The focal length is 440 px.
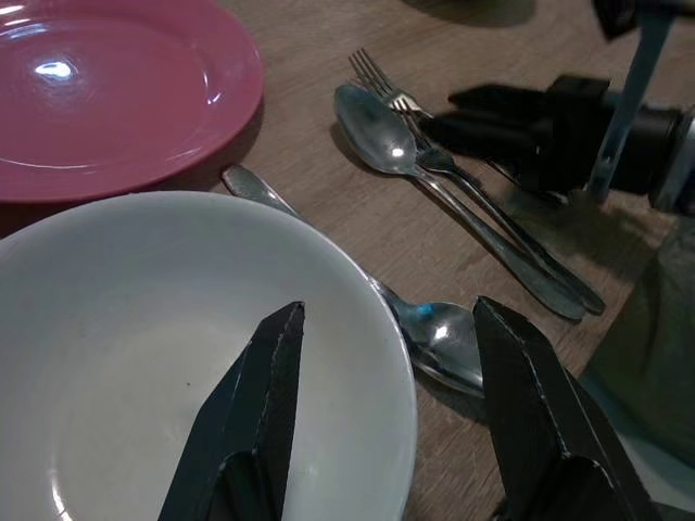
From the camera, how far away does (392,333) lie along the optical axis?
16.3cm

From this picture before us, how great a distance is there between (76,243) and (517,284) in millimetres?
212

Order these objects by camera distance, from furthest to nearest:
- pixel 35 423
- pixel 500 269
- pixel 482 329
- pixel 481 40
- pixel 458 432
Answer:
pixel 481 40
pixel 500 269
pixel 458 432
pixel 35 423
pixel 482 329

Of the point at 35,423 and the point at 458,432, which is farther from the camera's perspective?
the point at 458,432

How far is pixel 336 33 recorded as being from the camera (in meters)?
0.345

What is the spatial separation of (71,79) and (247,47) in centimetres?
10.3

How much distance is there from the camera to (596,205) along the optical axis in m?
0.296

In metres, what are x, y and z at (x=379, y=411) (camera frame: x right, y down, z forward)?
(0.009, 0.051, 0.150)

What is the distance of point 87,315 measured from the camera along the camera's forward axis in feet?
0.556

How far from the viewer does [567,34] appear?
41.1cm

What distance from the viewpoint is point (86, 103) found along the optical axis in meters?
0.247

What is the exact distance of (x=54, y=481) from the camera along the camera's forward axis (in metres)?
0.152

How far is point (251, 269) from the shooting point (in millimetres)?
182

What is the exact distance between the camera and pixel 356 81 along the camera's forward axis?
0.317 meters

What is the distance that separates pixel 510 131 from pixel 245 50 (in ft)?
0.567

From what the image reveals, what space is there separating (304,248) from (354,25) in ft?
0.842

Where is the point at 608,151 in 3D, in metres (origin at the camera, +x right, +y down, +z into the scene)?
(0.141, -0.060, 0.243)

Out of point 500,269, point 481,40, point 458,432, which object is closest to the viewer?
point 458,432

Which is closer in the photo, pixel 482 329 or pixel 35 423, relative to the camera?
pixel 482 329

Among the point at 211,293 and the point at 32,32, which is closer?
the point at 211,293

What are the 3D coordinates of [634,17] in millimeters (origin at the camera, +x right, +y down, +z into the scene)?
(130, -112, 204)

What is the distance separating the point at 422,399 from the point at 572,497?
0.440 ft

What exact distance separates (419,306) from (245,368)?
14.6cm
